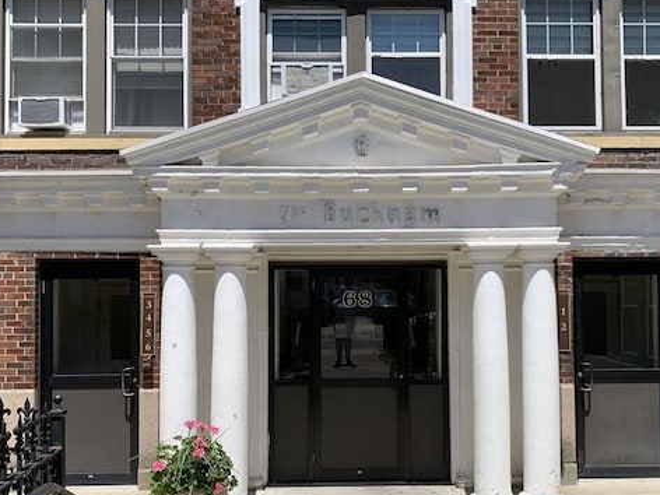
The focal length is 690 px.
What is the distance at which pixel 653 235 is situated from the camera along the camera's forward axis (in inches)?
316

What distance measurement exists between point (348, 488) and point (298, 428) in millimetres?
915

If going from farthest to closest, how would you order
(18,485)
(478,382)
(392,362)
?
(392,362), (478,382), (18,485)

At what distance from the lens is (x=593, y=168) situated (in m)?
8.05

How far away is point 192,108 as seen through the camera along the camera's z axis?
8459 millimetres

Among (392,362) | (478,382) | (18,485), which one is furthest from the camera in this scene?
(392,362)

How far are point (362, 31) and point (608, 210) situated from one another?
364cm

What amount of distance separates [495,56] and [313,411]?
4.78 metres

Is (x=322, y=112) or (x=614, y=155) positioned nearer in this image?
(x=322, y=112)

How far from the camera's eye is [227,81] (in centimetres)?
844

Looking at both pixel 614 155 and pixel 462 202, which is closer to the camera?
pixel 462 202

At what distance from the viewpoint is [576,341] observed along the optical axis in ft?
27.0

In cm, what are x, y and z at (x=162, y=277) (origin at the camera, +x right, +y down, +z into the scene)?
(-191, 35, 796)

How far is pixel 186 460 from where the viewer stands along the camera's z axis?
6.28m

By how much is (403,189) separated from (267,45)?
2.90 metres

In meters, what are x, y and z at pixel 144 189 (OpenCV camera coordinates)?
(-1.97, -0.61, 7.49)

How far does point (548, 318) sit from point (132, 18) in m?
6.13

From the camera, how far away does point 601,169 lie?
25.8ft

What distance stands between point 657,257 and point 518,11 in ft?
11.3

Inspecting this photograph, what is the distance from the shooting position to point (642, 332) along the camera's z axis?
8.35m

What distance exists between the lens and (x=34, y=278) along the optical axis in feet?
27.2

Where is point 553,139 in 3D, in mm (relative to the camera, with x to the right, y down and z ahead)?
(2207, -1071, 6799)

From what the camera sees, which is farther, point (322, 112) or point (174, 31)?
point (174, 31)
